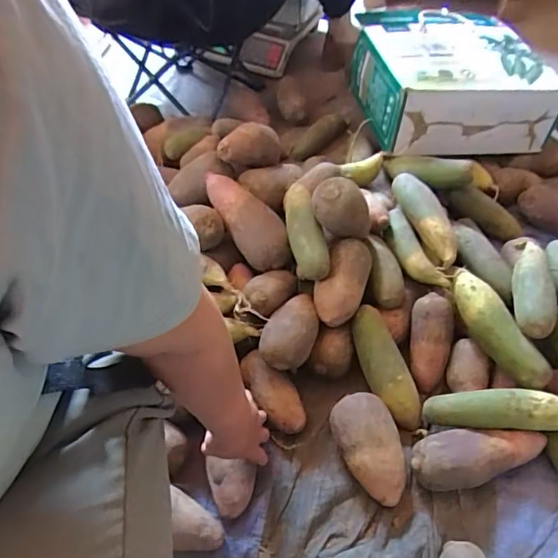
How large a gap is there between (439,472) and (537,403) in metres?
0.160

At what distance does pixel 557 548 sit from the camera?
578mm

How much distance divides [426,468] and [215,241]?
47.3 centimetres

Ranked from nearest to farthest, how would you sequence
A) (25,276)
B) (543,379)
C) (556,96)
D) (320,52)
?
(25,276) < (543,379) < (556,96) < (320,52)

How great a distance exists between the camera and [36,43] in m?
0.152

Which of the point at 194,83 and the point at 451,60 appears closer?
the point at 451,60

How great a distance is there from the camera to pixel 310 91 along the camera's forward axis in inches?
50.94

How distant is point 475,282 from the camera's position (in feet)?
2.346

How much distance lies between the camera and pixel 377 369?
702 mm

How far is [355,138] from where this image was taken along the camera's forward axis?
3.257ft

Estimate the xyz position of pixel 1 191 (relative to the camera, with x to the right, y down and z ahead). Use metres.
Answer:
(-0.080, -0.024, 0.157)

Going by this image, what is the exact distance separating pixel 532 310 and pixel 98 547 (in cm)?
61.3

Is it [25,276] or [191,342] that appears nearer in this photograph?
[25,276]

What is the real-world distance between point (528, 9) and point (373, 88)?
773 millimetres

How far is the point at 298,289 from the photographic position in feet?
2.637

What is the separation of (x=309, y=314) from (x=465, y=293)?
236 mm

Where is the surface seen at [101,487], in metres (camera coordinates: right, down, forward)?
(-0.106, 0.127, 0.300)

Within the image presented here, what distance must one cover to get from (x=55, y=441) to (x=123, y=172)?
0.689ft

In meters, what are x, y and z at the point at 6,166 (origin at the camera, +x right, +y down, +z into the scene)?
(-0.077, -0.031, 0.155)

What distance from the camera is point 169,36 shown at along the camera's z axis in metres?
1.054

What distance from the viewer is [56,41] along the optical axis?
159 mm

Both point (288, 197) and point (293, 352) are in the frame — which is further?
point (288, 197)

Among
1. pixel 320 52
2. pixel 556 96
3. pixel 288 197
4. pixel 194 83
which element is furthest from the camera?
pixel 320 52
